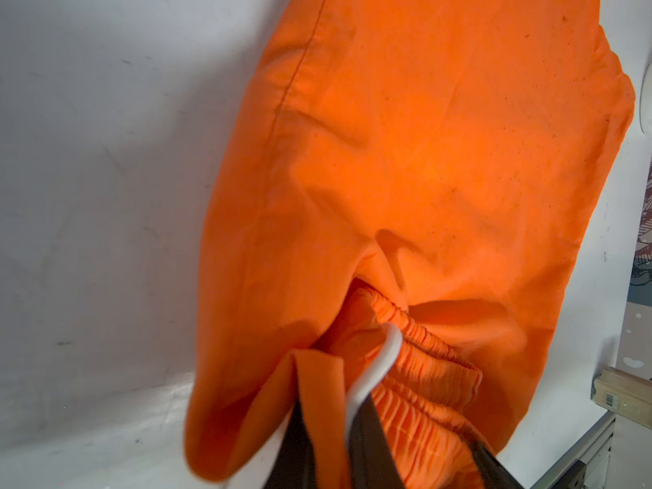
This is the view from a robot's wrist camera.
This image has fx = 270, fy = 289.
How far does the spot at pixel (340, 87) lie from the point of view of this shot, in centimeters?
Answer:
The depth is 10.8 cm.
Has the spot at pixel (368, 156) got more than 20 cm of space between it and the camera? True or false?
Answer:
false
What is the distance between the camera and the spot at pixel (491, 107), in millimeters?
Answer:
About 171 mm.
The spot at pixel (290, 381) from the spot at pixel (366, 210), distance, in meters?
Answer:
Looks like 0.073 m.
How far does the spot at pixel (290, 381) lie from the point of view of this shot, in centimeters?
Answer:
It's roughly 8.0 cm from the lens.
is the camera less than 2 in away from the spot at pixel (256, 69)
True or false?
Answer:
false
